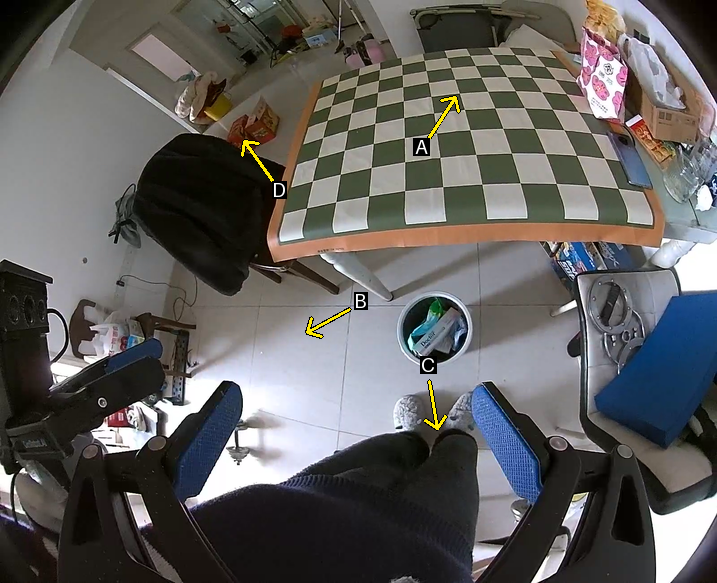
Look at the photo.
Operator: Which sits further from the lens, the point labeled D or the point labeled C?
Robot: point labeled D
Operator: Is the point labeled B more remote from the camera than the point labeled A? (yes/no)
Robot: yes
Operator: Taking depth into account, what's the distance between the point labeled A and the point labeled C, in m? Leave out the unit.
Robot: 1.14
